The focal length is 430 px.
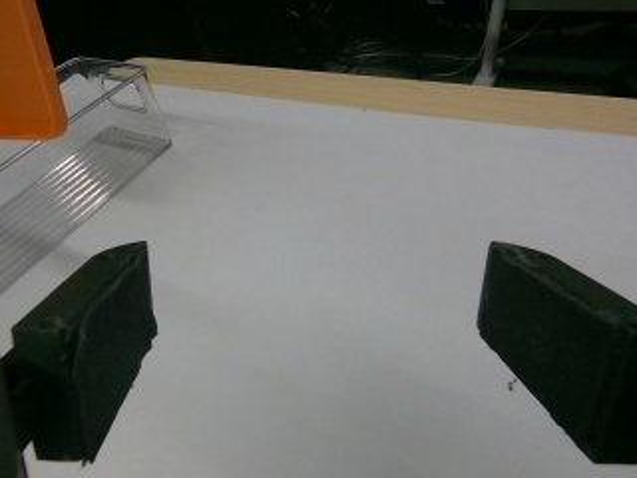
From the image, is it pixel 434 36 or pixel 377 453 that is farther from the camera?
pixel 434 36

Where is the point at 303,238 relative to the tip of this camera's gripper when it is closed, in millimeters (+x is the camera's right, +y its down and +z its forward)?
(-9, -7, 173)

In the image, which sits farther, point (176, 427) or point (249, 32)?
point (249, 32)

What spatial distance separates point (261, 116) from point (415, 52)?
5.062 feet

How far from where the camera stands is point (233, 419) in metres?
0.206

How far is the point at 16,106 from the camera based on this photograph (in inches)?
9.72

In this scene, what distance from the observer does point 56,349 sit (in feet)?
0.197

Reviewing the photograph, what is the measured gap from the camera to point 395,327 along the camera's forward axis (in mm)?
232

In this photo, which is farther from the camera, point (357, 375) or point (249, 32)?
point (249, 32)

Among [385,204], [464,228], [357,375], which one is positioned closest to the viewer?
[357,375]

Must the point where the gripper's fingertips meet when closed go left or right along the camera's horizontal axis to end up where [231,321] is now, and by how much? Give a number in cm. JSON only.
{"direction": "left", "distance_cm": 4.8}

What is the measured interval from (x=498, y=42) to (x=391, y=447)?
1.592m

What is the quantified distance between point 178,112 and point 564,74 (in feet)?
5.150

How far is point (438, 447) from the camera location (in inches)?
7.51

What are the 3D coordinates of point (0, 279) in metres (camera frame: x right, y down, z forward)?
(-0.226, 0.029, 0.287)

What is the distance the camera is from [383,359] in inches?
8.69

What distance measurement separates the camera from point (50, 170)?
0.379 metres

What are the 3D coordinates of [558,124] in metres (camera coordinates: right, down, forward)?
(0.197, -0.095, 0.375)

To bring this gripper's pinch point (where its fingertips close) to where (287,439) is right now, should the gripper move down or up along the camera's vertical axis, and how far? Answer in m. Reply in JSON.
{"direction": "down", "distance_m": 0.085}

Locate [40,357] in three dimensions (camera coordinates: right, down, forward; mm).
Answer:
(-41, 18, 61)

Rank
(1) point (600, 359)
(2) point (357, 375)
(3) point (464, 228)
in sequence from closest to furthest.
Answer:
1. (1) point (600, 359)
2. (2) point (357, 375)
3. (3) point (464, 228)

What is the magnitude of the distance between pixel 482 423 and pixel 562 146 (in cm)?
21.4

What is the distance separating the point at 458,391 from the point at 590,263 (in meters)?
0.108

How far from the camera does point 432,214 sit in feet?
0.942

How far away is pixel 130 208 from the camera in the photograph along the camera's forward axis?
327mm

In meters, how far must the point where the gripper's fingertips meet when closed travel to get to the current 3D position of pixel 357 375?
0.122

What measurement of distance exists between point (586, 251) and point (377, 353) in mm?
133
